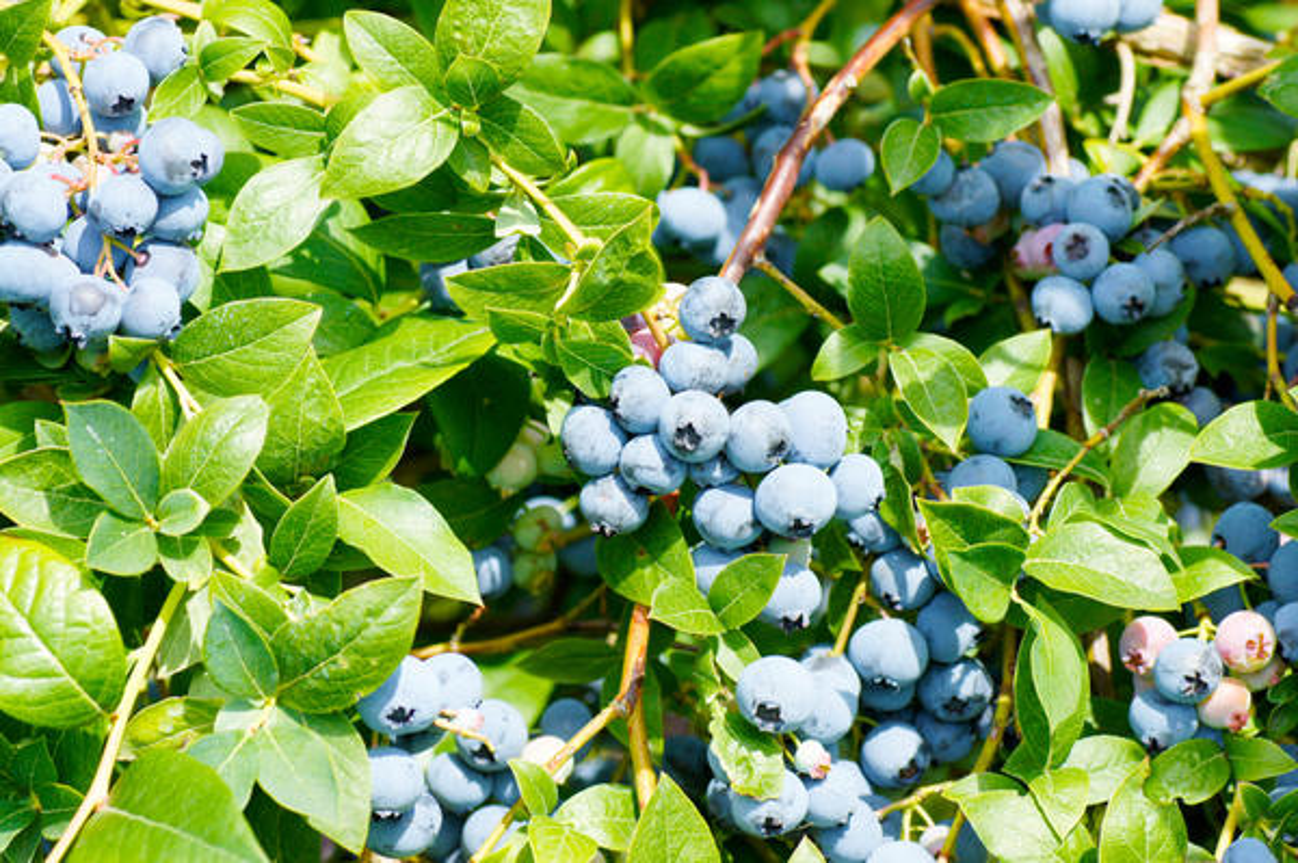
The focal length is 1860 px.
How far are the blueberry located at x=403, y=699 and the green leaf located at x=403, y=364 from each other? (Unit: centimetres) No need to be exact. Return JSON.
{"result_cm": 7}
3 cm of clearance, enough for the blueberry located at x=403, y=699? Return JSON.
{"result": true}
